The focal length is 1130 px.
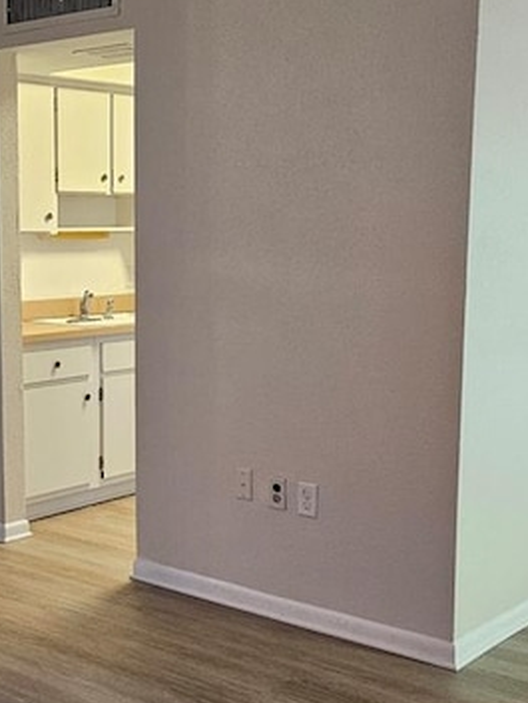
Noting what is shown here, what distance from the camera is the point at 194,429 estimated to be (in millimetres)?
4221

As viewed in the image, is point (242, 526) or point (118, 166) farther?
point (118, 166)

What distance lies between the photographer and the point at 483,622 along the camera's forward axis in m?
3.84

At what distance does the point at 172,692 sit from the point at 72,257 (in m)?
3.31

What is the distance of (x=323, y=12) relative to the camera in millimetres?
3751

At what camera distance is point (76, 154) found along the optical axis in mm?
5798

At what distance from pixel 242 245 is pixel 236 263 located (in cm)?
7

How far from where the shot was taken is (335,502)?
386 cm

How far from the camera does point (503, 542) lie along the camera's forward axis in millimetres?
3906

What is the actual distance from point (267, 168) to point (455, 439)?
3.67 feet

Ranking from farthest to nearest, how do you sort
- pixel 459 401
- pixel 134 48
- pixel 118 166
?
pixel 118 166, pixel 134 48, pixel 459 401

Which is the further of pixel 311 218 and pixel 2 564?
pixel 2 564

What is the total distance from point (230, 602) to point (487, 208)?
1.70 m

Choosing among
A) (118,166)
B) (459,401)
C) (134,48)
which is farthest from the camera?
(118,166)

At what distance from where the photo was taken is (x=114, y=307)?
6501 mm

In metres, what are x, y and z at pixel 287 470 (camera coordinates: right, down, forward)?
(0.08, 0.42, 3.97)

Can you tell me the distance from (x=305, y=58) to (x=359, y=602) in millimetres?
1827

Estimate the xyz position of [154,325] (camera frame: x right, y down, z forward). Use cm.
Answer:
(-42, -10, 430)

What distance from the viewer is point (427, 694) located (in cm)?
347

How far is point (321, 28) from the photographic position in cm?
376

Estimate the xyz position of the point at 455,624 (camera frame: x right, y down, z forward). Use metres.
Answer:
(0.61, 0.88, 3.67)

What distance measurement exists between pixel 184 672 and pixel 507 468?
1.27 meters

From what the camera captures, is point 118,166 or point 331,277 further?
point 118,166
